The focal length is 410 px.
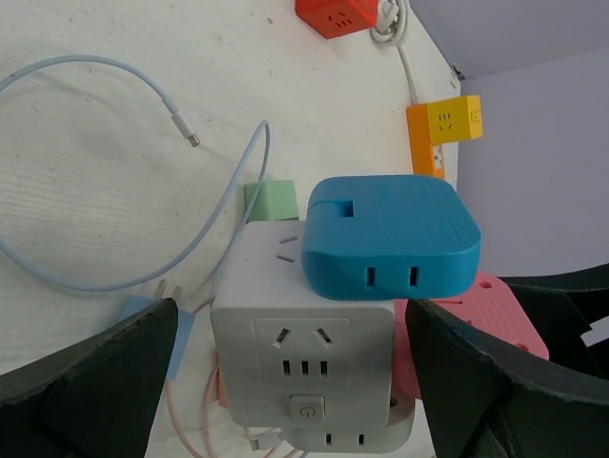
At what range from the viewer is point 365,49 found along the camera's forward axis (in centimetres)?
51.2

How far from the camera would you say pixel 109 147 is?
25.4cm

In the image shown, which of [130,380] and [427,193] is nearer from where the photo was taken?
[130,380]

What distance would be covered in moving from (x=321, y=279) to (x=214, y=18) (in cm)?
27.5

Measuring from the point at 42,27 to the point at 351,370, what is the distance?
0.785 ft

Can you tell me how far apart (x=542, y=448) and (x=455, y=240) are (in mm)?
67

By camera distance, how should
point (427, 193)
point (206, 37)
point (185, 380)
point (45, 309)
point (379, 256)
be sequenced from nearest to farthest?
point (379, 256), point (427, 193), point (45, 309), point (185, 380), point (206, 37)

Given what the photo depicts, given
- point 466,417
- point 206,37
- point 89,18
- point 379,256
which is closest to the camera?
point 466,417

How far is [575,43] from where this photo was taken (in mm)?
724

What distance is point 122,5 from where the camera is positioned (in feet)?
0.859

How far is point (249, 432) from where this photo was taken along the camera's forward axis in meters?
0.339

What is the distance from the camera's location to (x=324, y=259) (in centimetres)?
12.1

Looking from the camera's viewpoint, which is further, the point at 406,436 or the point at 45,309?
the point at 45,309

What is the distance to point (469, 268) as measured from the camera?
120mm

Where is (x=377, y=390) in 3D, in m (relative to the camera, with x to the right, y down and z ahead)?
(0.025, 0.054, 0.137)

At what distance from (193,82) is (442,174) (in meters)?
0.440

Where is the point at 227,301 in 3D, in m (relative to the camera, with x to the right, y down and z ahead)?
(-0.024, 0.023, 0.129)

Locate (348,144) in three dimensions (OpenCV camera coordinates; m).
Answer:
(0.051, -0.096, 0.474)

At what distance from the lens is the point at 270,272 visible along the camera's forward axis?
14.0 cm

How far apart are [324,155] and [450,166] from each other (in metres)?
0.405

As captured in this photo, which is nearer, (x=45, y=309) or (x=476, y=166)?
(x=45, y=309)

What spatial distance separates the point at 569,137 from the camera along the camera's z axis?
740mm

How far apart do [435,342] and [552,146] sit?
79.0 centimetres
